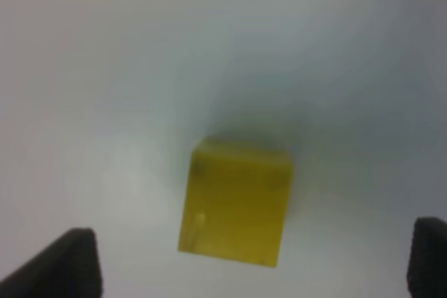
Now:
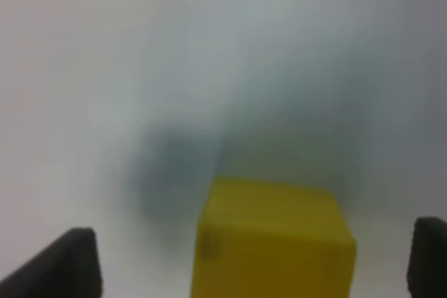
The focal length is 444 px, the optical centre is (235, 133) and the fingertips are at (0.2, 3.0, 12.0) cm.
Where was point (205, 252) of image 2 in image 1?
[196, 171]
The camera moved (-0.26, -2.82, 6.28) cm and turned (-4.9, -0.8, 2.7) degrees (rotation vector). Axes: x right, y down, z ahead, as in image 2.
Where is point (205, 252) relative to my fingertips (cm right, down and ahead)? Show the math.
In image 1: (196, 171)
Lens distortion: small
Without the rotation = (196, 171) rotated by (4.9, 0.8, -2.7) degrees = (203, 135)
Disparity in y = 135 - 252 = -117 px
Pixels from centre = 135 - 133 = 2 px
Depth = (focal length · move down - pixels from centre · move ahead) / disparity = (444 · (-2.82) - 2 · 6.28) / (-117) = (-1252.08 - 12.56) / (-117) = -1264.64 / (-117) = 10.8 cm
Right of the camera = (x - centre x) · depth / focal length = (205 - 235) · 10.8 / 444 = -0.7 cm
Down from the camera = (y - centre y) · depth / focal length = (252 - 133) · 10.8 / 444 = 2.9 cm
Offset = (right, down, depth) - fingertips = (-0.7, 2.9, 10.8) - (0.2, 3.0, 12.0) = (-0.9, -0.1, -1.2) cm
Between the fingers? yes
